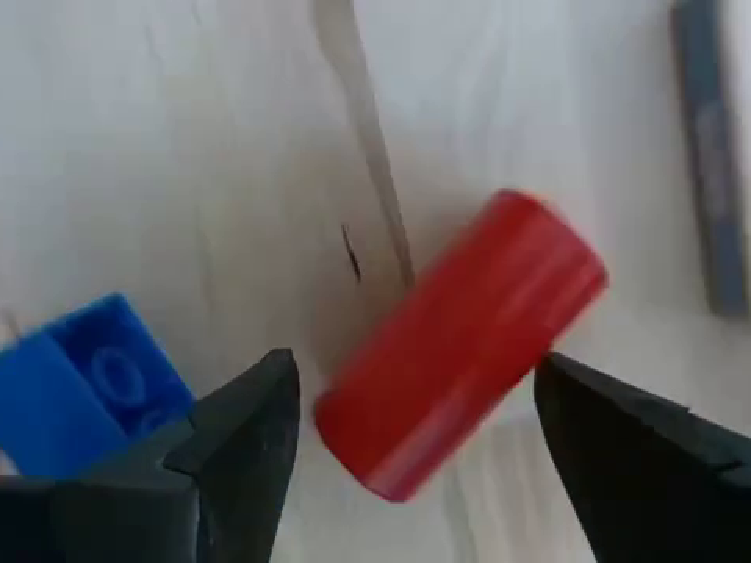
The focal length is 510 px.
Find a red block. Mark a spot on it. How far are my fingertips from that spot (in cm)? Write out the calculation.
Where the fingertips would meet: at (424, 373), depth ≈ 10.9 cm
Red block: at (460, 363), depth ≈ 9.5 cm
Ahead = object depth − fingertip depth = 9.5 − 10.9 = -1.4 cm
Right of the fingertips ≈ 0.5 cm
Down from the fingertips ≈ -0.4 cm
Straight-line distance = √(ahead² + right² + down²) = √((-1.4)² + 0.5² + (-0.4)²) = 1.5 cm
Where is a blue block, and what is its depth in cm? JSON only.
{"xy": [77, 383], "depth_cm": 8.8}
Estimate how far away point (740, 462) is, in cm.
6.1
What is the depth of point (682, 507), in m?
0.064
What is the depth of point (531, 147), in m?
0.116
